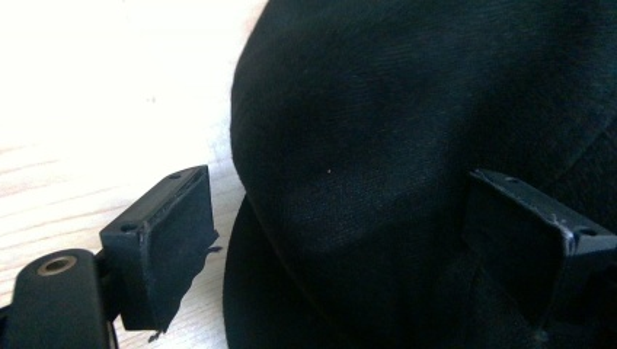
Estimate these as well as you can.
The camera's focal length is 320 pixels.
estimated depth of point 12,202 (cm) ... 14.6
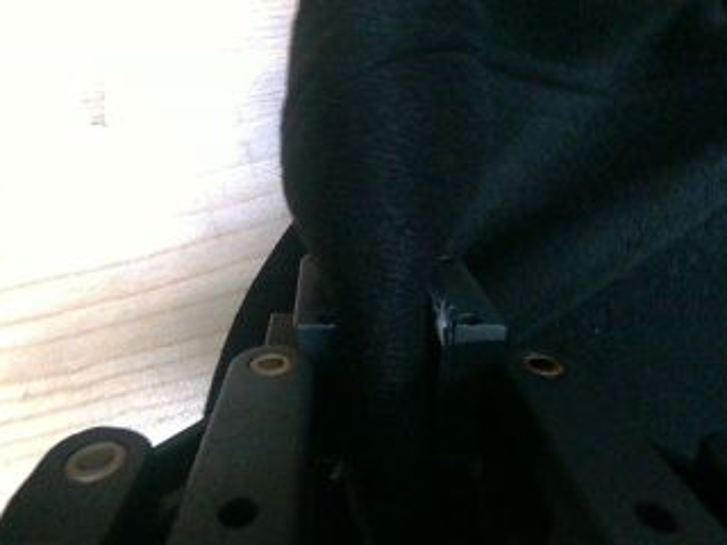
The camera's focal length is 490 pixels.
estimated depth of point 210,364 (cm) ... 13.8
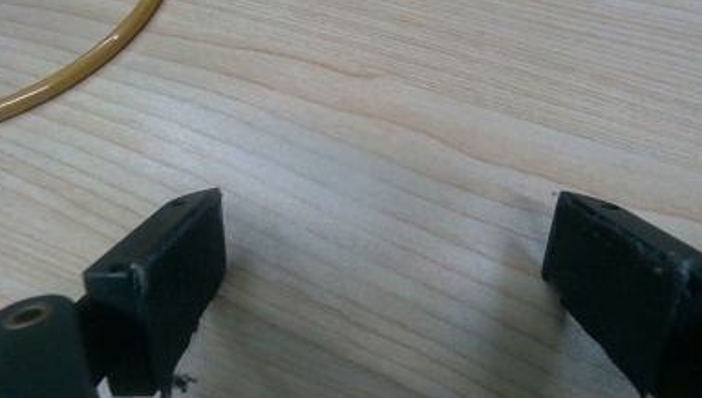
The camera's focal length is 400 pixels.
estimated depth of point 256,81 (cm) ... 13.4
